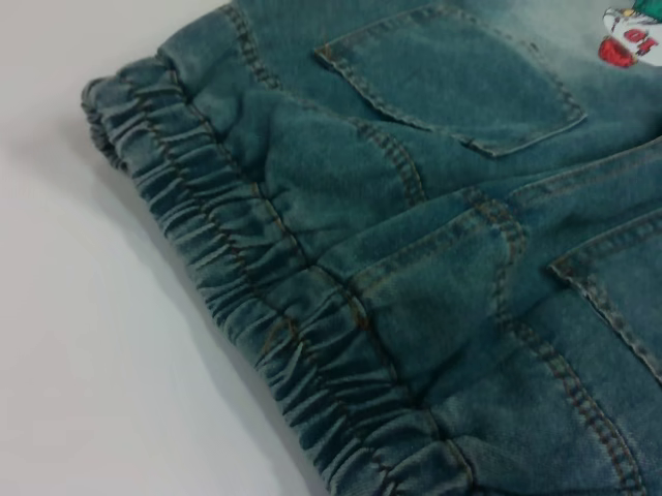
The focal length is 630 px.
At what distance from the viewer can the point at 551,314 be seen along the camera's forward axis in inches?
10.09

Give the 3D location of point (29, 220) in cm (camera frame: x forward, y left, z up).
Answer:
(23.9, 11.1, 1.2)

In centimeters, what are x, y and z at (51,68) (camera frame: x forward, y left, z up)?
(28.8, 12.3, 8.3)

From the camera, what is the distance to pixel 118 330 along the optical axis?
0.221 meters

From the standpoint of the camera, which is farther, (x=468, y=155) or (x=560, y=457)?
(x=468, y=155)

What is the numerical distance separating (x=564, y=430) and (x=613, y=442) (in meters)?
0.018

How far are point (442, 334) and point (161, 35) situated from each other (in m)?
0.206

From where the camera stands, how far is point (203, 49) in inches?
11.13

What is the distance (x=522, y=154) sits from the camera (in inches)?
12.04

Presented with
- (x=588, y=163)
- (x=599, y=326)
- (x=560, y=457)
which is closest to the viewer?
(x=560, y=457)

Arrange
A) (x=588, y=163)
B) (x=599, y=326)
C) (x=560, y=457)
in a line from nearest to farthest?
(x=560, y=457) < (x=599, y=326) < (x=588, y=163)

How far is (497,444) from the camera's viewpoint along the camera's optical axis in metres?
0.211

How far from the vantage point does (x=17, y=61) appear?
0.939 feet

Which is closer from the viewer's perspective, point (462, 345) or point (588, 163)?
point (462, 345)

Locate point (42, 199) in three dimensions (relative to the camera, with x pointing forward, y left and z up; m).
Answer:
(0.246, 0.109, 0.020)

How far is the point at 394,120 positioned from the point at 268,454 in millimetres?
176

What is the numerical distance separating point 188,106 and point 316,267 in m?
0.091

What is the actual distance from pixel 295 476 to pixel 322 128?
14.5cm

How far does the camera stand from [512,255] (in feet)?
0.869

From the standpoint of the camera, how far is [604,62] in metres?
0.389

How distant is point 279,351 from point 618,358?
13.2cm

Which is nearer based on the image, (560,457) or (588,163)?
(560,457)

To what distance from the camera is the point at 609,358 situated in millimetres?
245
